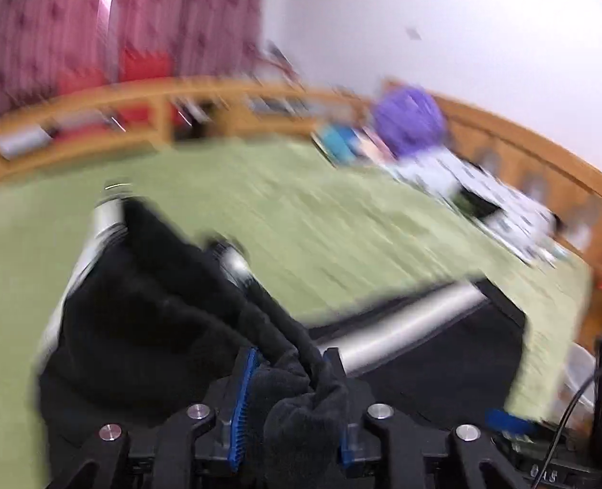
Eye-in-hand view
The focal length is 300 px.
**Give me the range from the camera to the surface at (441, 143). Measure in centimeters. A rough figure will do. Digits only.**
122

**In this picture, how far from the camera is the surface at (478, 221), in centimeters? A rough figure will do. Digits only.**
83

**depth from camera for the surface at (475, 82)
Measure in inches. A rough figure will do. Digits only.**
41

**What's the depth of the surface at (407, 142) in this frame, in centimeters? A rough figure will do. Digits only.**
122

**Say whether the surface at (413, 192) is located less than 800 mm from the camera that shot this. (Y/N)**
N

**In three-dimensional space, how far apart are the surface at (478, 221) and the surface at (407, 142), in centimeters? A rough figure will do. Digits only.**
55

